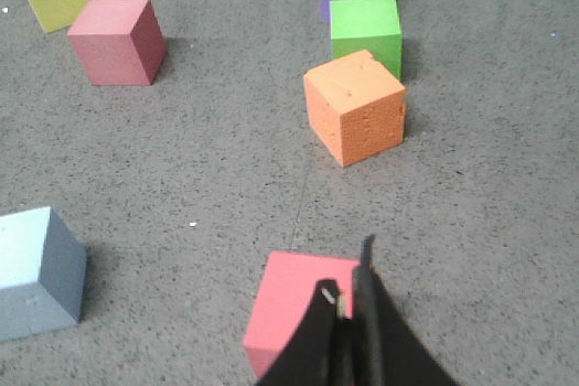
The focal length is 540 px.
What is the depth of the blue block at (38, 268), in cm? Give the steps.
Real size ≈ 8.2 cm
Opposite edges: (38, 207), (38, 333)
Apparent size = 333 - 207 = 126 px
Distance from the camera = focal length * real size / apparent size = 540 * 8.2 / 126 = 35.1 cm
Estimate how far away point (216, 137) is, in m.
0.48
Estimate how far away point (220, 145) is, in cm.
47.6
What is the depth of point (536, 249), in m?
0.39
